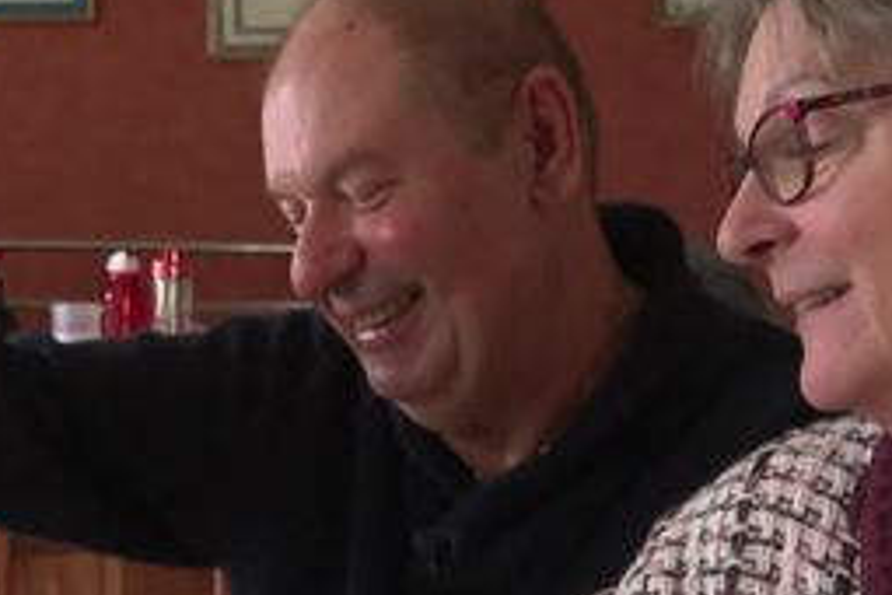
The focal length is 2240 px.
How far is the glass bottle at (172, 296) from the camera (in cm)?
336.7
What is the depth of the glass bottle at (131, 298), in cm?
336.9
